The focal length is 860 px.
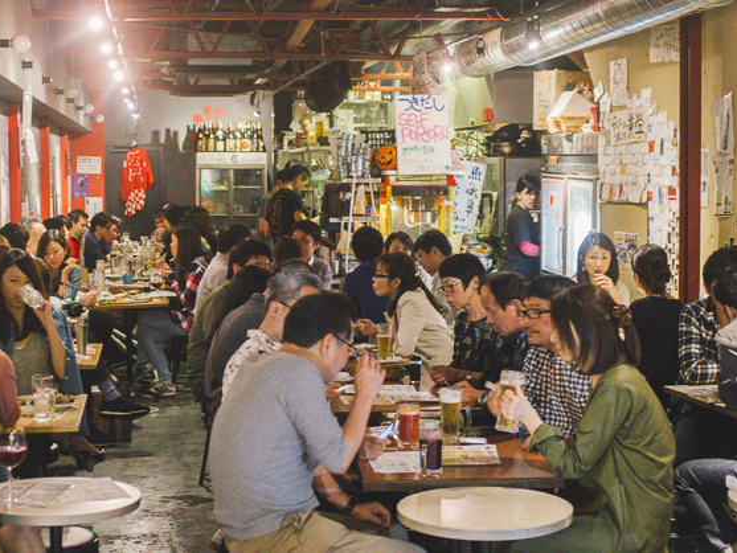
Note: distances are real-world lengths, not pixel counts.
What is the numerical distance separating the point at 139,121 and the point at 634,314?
15.5 metres

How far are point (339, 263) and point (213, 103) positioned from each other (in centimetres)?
989

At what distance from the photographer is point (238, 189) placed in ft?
59.7

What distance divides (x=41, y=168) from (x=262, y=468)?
456 inches

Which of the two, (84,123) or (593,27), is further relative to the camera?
(84,123)

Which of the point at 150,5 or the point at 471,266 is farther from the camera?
the point at 150,5

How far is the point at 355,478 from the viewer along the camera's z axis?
11.9 feet

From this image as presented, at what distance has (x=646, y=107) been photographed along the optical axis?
784 cm

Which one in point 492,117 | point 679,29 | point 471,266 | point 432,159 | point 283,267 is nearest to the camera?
point 283,267

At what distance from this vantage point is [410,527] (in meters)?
2.71

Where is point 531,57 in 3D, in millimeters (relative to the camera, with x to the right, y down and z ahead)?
(1707, -2298, 9114)

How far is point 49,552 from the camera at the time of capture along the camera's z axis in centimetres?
308

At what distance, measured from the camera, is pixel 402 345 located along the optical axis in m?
5.37

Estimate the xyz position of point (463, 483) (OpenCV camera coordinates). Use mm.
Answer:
(338, 734, 3074)

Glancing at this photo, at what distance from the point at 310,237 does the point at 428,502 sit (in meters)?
5.29

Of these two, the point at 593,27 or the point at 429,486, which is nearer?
the point at 429,486

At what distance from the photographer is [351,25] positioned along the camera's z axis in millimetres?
11888

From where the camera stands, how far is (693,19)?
22.5 ft

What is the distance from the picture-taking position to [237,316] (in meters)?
4.80

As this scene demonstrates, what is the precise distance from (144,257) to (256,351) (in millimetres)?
8840

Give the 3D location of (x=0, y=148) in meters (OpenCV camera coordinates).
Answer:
(-4.18, -1.45, 9.74)

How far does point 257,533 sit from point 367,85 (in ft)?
42.4

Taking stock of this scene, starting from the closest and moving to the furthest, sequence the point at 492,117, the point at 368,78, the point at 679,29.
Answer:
the point at 679,29, the point at 492,117, the point at 368,78
